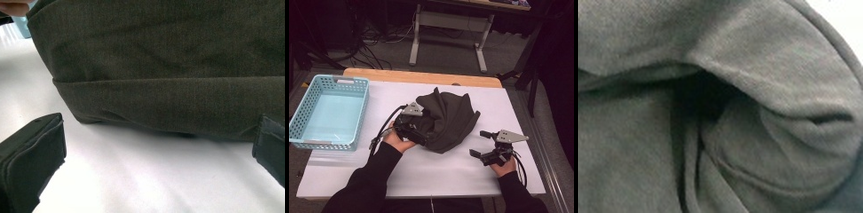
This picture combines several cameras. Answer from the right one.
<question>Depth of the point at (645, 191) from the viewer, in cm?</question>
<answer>14.2 cm</answer>
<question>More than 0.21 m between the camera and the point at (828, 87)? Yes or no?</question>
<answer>no</answer>
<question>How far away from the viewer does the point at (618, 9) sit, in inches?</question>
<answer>4.9 in</answer>
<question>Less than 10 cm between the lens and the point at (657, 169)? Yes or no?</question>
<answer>no</answer>
